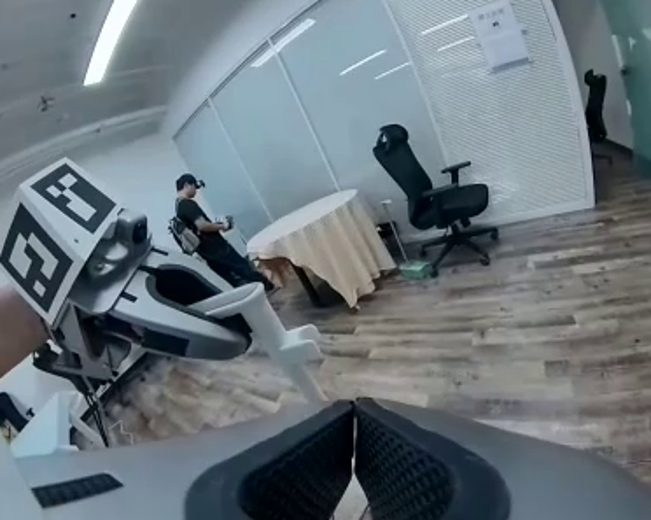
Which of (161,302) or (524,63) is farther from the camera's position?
(524,63)

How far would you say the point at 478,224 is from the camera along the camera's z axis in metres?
2.098

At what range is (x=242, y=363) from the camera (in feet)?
6.549

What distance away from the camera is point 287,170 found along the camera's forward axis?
2.817 metres

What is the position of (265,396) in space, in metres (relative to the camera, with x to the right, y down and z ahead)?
(-0.392, 0.850, 1.537)

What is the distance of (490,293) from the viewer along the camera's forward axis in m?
1.387

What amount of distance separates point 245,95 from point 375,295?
2.475 m

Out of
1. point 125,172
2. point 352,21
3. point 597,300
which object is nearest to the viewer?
point 597,300

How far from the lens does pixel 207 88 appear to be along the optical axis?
2.786m

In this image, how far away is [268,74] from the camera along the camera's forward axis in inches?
92.09

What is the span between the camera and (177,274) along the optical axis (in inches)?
8.51

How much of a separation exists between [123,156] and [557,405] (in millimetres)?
4826

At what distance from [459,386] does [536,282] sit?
2.639ft

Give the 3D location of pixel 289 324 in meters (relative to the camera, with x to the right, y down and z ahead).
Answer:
(-0.311, 0.550, 2.213)

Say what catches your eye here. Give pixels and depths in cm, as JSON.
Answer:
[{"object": "dustpan handle", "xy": [277, 342], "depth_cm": 20.7}]

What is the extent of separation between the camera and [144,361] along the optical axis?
9.459 feet

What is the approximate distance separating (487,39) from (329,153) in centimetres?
165.4

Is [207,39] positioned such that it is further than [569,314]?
Yes
